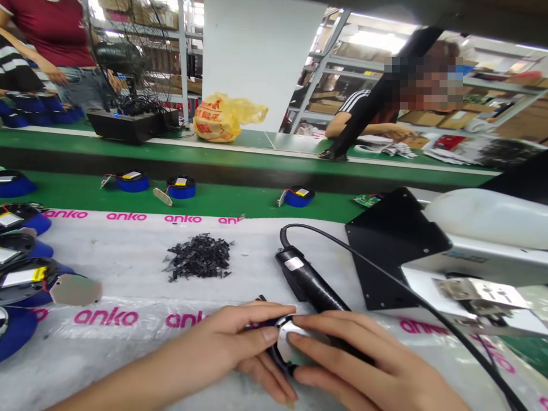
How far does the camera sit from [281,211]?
408mm

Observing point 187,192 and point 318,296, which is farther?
point 187,192

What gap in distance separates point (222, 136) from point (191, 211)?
0.439 m

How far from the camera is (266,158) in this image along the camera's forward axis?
24.82 inches

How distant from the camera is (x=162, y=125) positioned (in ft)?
1.735

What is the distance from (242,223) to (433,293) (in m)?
0.253

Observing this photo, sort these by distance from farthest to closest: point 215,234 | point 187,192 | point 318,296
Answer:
point 187,192
point 215,234
point 318,296

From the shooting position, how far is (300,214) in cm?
42.0

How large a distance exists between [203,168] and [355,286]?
17.96 inches

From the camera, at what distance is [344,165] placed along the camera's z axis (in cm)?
77.2

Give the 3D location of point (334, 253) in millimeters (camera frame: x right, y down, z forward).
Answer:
(94, 105, 327)

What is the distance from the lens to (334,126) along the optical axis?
97.3 centimetres

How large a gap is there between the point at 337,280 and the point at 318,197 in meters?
0.259

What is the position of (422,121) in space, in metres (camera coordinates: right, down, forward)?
(1.484, -1.170, 2.267)

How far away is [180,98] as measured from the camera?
4.550 feet

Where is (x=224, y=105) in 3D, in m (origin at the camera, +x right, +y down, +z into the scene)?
(-0.152, -0.410, 0.524)

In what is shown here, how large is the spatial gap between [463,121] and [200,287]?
124.02 inches

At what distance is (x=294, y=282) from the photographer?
250mm

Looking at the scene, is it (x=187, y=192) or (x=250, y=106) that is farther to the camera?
(x=250, y=106)

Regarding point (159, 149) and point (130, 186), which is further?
point (159, 149)

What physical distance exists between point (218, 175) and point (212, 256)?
1.078 feet

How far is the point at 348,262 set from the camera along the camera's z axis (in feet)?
1.059

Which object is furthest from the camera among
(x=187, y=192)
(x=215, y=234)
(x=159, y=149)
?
(x=159, y=149)
